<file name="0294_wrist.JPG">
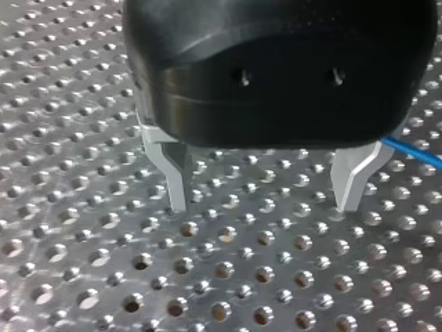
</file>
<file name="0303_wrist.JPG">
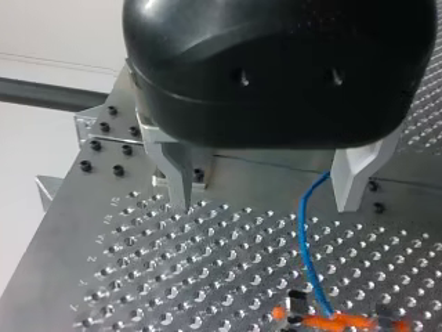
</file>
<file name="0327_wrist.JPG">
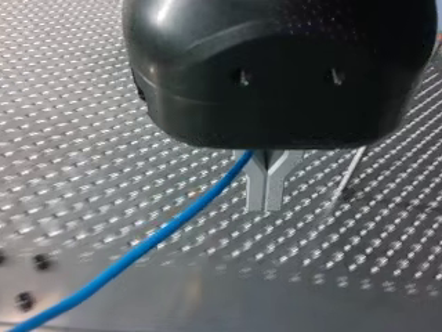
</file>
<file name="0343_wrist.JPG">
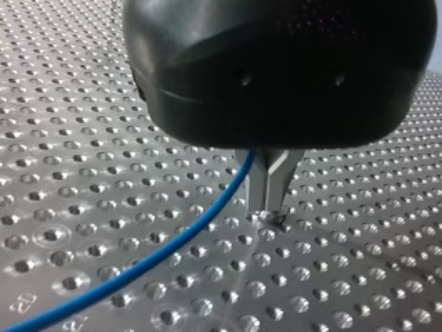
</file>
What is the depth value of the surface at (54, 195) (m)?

approximately 0.205m

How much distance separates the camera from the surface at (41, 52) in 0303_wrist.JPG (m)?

approximately 1.746m

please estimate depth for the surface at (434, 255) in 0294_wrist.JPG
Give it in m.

approximately 0.223m

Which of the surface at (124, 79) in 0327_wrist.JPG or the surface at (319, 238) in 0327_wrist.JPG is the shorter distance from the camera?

the surface at (319, 238) in 0327_wrist.JPG

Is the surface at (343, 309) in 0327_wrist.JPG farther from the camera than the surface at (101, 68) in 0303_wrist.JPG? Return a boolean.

false

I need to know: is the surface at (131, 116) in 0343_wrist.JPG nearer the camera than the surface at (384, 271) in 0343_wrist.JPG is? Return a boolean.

false

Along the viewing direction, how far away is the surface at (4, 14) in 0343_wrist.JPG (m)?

approximately 0.397m

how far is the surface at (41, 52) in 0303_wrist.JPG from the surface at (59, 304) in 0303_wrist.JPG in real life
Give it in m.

approximately 1.678m

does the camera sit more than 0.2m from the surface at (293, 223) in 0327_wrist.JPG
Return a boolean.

true

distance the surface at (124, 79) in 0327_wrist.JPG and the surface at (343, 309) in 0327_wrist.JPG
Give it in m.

approximately 0.345m

